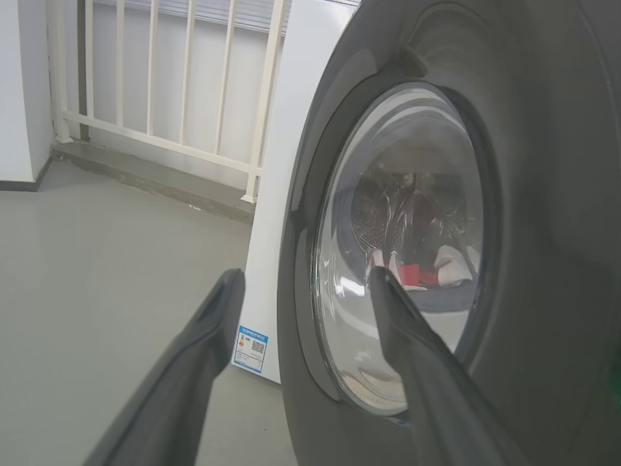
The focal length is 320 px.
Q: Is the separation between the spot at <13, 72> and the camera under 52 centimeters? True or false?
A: false
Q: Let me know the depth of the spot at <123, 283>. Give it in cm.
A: about 94.5 centimeters
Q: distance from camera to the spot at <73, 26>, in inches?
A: about 54.4 inches
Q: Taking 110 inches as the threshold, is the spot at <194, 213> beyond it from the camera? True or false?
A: false
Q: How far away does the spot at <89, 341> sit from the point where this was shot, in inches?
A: about 28.1 inches
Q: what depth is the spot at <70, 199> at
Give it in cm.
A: about 138.4 centimeters
